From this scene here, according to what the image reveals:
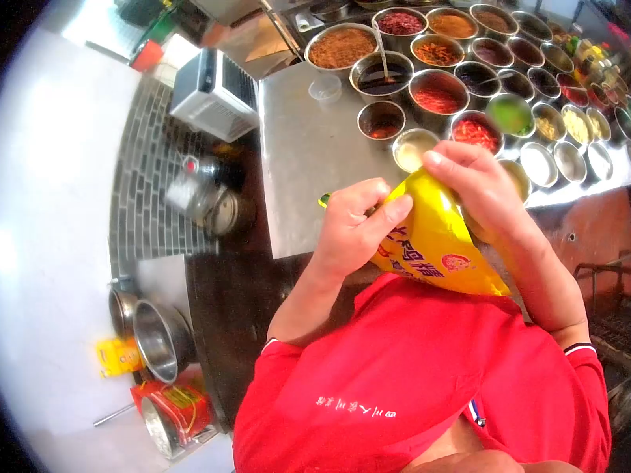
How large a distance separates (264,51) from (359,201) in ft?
10.30

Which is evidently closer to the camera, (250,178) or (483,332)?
(483,332)

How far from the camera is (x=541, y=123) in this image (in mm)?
465

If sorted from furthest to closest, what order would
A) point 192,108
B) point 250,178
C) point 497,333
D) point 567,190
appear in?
point 250,178
point 192,108
point 567,190
point 497,333

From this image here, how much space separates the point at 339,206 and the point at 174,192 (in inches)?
63.98

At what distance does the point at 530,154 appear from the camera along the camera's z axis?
0.45m

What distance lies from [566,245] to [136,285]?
9.621 ft

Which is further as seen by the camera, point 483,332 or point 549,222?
point 549,222

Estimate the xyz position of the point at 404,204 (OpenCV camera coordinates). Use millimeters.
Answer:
(84, -31, 219)

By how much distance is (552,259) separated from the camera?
178 millimetres

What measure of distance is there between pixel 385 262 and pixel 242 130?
1579 mm

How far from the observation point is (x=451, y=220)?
0.20m

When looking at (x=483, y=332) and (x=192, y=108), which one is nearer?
(x=483, y=332)

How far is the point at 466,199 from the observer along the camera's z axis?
0.621ft

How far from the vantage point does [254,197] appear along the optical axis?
1817 millimetres

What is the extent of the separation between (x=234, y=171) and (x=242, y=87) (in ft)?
2.16

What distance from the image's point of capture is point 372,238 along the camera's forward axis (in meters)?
0.23

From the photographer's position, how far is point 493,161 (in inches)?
6.94

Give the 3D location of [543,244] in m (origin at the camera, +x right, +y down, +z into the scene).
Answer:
(0.245, 0.007, 0.177)

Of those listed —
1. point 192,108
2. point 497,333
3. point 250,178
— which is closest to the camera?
point 497,333

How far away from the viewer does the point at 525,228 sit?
0.573ft

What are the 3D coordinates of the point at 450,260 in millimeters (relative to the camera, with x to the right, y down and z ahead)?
(140, 25, 226)

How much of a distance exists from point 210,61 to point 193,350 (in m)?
1.41
